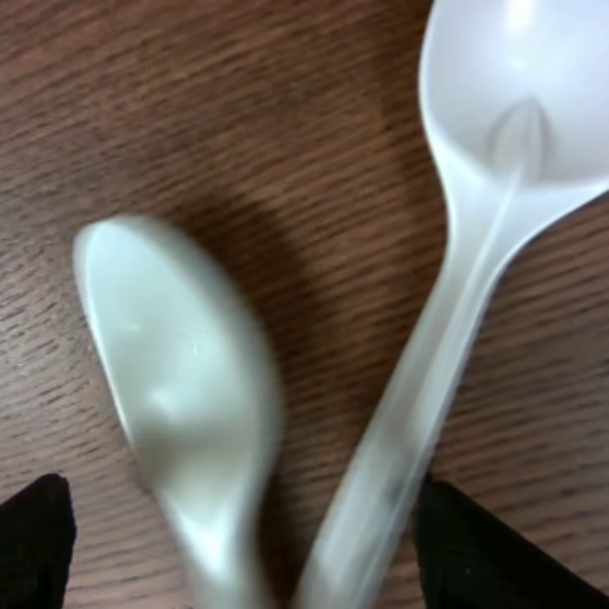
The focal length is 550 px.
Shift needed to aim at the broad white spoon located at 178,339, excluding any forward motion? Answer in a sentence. The planar move that aligns the end effector with the broad white spoon located at 178,339 is 12mm left and 24mm up.
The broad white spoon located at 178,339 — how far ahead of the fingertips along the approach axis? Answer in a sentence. Ignoring sideways offset, the broad white spoon located at 178,339 is ahead of the fingertips along the approach axis by 15mm.
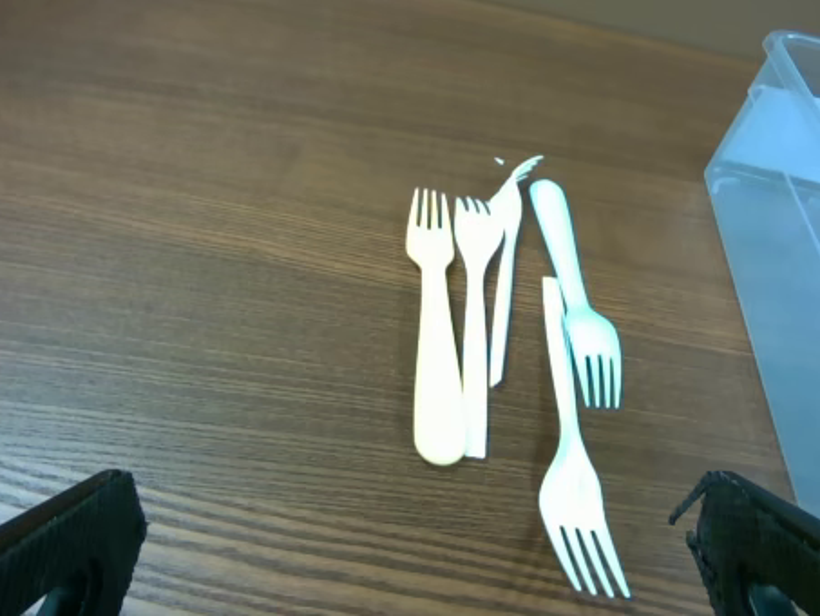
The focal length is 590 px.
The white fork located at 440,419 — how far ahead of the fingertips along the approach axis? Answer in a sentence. Ignoring sideways offset, the white fork located at 440,419 is ahead of the fingertips along the approach axis by 127mm.
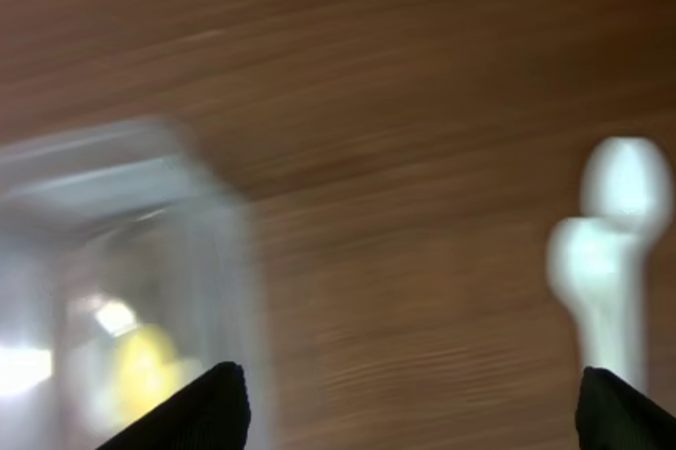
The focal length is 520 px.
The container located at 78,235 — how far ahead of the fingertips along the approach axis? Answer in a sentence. Ignoring sideways offset, the container is ahead of the fingertips along the approach axis by 210mm.
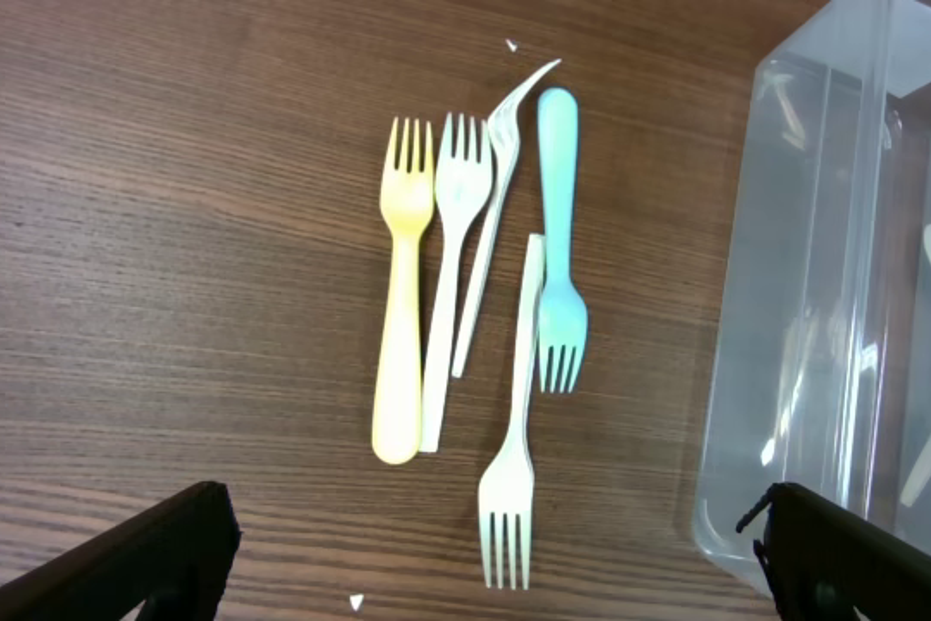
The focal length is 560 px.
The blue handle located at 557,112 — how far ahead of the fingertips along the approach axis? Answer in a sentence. Ignoring sideways offset, the blue handle is ahead of the fingertips along the approach axis by 237mm.
